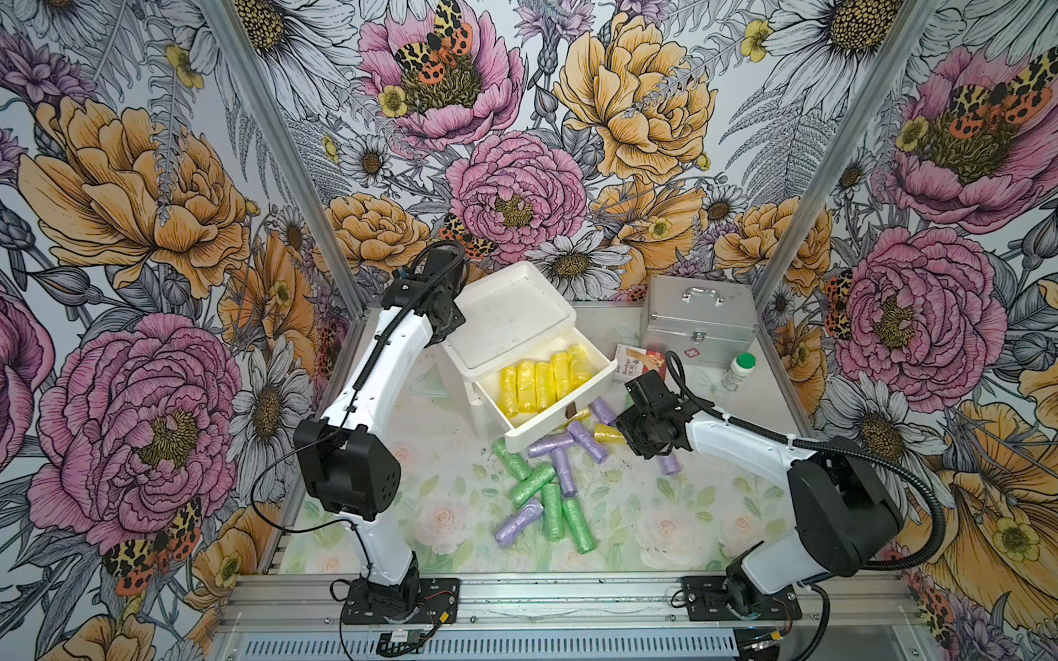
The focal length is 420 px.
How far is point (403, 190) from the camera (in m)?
1.000
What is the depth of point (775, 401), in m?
1.043
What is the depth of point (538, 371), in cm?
85.6
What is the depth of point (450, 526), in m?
0.843
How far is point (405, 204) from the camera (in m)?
1.027
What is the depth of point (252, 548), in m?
0.822
